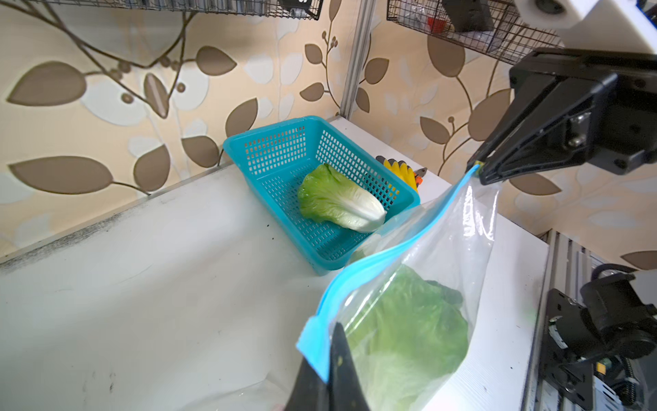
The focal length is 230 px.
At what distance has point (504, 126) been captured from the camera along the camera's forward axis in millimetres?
192

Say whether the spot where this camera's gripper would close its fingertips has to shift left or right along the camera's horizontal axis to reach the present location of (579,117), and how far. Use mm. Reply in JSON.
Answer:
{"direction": "right", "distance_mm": 186}

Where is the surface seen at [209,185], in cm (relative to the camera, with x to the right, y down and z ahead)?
(-27.4, -4.2, 53.0)

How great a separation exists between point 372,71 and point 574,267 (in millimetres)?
749

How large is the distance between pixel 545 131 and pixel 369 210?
29.9 centimetres

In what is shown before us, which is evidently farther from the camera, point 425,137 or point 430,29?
point 425,137

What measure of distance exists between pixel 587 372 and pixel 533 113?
46.5cm

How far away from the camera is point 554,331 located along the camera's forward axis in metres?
0.41

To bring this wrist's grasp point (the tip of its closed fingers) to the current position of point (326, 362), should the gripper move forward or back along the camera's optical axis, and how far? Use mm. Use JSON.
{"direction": "back", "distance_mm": 23}

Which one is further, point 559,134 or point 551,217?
point 551,217

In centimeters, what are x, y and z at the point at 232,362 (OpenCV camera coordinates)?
(-13.4, 20.8, 32.1)

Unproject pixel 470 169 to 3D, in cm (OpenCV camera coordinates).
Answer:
(12.8, -3.0, 20.5)

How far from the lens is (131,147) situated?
43.6 centimetres

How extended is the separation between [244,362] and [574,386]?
51.3cm

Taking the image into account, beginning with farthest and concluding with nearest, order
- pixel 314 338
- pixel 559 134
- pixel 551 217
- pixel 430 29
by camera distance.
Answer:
pixel 551 217 > pixel 430 29 > pixel 559 134 > pixel 314 338

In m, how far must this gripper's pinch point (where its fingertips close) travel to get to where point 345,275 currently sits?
0.03

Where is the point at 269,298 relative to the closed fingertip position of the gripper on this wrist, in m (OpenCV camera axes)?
(-0.099, 0.097, 0.291)

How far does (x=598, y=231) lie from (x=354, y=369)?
0.82 m

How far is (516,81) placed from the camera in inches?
8.49

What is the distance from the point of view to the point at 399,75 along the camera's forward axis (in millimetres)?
724

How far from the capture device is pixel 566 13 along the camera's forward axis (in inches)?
5.90

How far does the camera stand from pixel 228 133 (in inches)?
22.62

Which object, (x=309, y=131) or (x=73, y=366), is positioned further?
(x=309, y=131)

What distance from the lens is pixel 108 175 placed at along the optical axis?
0.43 metres

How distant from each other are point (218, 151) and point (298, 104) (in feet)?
0.91

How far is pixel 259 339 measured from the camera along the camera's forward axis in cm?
34.5

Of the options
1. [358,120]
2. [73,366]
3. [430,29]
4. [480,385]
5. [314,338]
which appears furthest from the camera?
[358,120]
